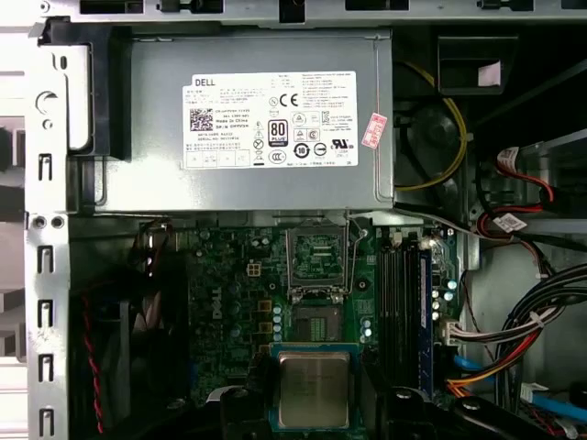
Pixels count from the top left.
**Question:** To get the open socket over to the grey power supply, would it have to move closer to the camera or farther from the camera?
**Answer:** closer

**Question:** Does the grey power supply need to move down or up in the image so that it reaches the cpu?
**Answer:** down

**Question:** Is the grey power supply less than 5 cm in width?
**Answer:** no

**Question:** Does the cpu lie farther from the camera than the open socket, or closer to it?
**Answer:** closer

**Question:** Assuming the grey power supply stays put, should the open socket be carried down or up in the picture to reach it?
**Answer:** up

